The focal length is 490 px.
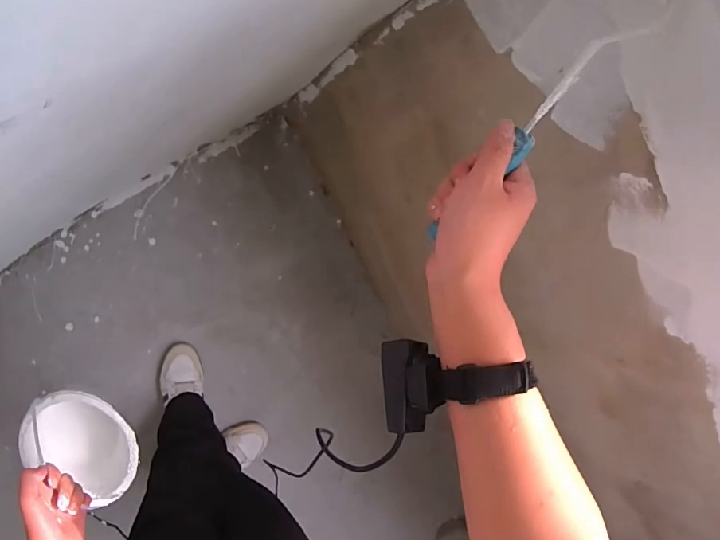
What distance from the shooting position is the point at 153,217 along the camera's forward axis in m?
1.017

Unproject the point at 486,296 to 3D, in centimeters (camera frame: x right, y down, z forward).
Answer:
(8.5, 1.8, 32.4)

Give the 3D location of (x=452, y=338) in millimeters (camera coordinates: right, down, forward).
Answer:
(64, 48, 335)

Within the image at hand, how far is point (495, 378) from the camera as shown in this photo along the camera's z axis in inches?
12.27

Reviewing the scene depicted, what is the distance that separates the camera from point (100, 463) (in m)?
0.633

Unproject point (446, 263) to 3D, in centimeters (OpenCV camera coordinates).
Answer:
(6.0, -0.5, 33.6)

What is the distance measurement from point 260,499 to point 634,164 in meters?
0.775

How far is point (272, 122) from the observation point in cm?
108.0

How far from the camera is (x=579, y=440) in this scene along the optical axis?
733 mm

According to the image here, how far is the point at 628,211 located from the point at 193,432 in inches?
36.25

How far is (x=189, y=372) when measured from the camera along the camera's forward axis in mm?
1024

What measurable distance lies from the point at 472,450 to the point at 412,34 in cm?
52.4

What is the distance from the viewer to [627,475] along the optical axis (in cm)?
65.9

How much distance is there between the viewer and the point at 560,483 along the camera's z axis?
28.5cm

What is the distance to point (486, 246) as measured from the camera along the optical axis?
330 millimetres

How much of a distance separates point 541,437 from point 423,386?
0.090 m
